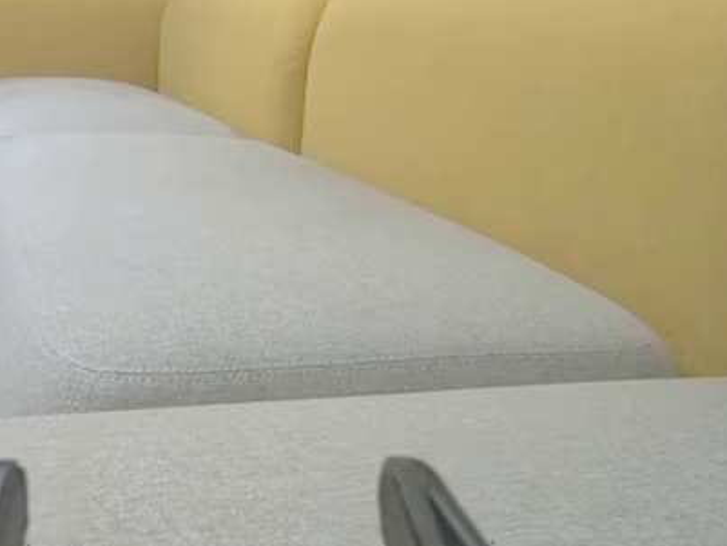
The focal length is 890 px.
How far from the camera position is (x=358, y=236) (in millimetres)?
886

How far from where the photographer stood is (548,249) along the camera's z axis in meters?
1.03

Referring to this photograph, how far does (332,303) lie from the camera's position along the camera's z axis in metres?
0.71

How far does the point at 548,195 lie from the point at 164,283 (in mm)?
498

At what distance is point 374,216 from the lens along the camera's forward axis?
1038mm

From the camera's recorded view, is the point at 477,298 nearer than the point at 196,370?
No

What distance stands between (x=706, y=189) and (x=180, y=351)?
498 mm

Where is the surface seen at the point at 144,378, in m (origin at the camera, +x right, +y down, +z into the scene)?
(-0.151, 0.071, 0.601)

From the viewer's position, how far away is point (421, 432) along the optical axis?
0.44 metres

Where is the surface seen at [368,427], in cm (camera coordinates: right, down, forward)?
(0.3, 7.7, 44.6)

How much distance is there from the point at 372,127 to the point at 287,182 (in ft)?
1.00

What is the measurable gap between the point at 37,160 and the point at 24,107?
0.70m

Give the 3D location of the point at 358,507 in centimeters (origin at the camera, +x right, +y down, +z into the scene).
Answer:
(-0.1, 9.5, 35.8)

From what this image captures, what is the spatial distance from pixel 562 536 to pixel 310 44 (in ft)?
4.88

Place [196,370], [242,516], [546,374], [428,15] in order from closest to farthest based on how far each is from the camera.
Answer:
[242,516] → [196,370] → [546,374] → [428,15]

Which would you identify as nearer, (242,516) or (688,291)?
(242,516)

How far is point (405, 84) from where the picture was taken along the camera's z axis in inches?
54.29

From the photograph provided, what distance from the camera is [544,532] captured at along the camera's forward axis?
1.167ft

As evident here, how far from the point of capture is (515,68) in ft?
3.70

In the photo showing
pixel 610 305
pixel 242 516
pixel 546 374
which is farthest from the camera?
pixel 610 305

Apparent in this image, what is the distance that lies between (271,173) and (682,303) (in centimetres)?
58.8

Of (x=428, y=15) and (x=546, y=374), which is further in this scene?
(x=428, y=15)

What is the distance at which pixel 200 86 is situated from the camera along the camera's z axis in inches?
90.15
